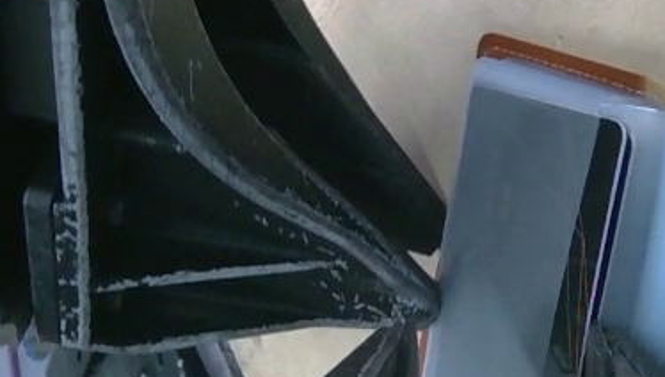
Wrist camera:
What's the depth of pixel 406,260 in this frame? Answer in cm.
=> It's about 18.2cm away.
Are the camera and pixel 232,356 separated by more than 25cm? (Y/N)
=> Y
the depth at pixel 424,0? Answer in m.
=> 0.223m, roughly.
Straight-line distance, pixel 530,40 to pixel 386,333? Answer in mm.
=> Around 94mm, point to point.
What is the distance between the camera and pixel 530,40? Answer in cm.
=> Estimated at 18.9cm.
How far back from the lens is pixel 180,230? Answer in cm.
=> Depth: 17.1cm.
